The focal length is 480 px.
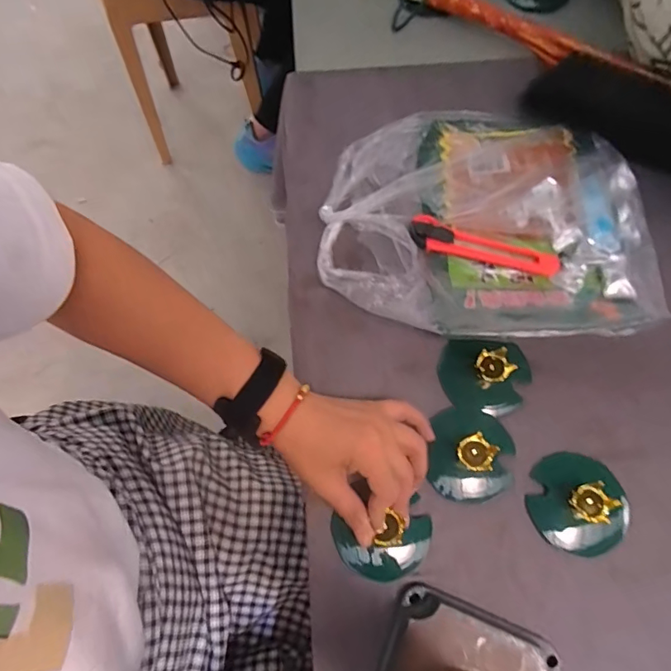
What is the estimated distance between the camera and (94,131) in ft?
4.651

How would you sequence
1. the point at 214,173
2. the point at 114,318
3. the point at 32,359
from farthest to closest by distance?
the point at 214,173 > the point at 32,359 > the point at 114,318

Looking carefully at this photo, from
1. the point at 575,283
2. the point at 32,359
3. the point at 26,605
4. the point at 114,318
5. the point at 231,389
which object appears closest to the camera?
the point at 26,605

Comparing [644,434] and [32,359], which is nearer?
[644,434]

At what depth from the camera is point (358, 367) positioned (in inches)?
16.90

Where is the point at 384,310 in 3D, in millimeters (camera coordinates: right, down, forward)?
(42, -22, 425)

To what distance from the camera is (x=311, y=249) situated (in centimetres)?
46.5

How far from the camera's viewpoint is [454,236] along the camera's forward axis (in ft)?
1.533

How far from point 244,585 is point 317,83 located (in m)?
0.539

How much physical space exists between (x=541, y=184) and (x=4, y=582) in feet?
1.576

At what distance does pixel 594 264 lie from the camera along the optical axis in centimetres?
45.5

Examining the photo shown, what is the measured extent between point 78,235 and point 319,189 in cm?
26.0

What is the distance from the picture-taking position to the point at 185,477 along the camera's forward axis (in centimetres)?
47.4

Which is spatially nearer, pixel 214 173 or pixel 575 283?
pixel 575 283

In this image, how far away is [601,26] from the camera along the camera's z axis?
1.984 ft

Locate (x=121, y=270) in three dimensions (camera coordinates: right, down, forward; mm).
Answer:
(-141, -43, 310)

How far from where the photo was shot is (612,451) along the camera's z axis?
42.0 centimetres

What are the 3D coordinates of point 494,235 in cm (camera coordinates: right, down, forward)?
(14.9, -9.4, 47.1)

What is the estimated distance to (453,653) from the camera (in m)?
0.330

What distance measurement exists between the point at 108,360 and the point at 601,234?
1106mm

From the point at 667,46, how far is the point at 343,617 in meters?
0.565

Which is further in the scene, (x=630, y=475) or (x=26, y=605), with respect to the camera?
(x=630, y=475)

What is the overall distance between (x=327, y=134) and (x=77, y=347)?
93.5 centimetres
